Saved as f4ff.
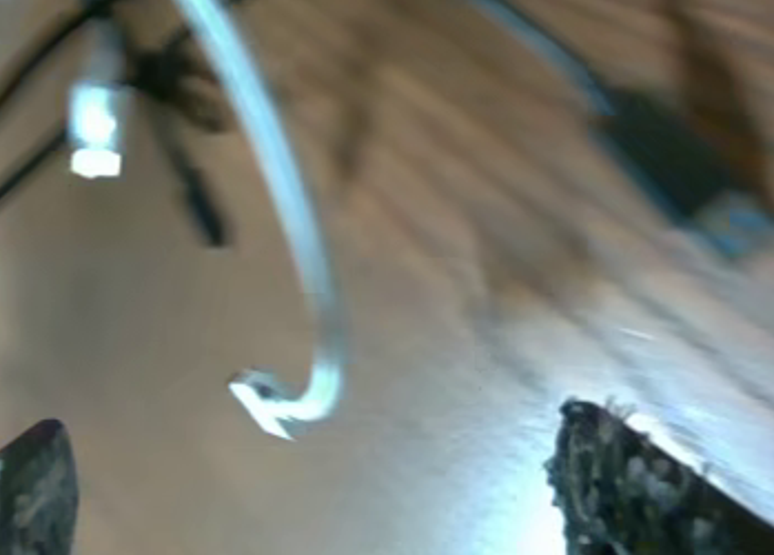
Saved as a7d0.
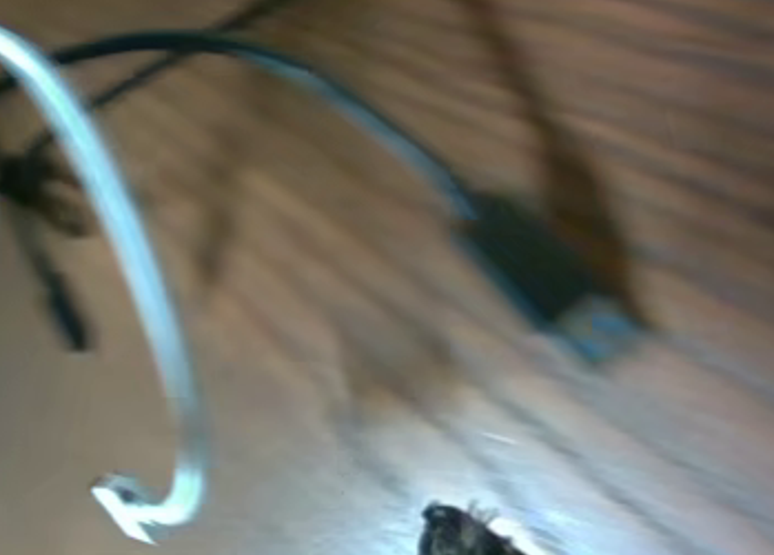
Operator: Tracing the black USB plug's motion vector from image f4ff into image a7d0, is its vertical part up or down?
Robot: down
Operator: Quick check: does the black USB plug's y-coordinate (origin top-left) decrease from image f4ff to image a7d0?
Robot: no
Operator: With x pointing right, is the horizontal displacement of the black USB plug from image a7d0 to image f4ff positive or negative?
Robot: positive
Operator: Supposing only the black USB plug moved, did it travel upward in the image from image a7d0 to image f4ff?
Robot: yes
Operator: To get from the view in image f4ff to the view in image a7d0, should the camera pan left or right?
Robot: right
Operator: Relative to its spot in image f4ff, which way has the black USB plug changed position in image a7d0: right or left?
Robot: left
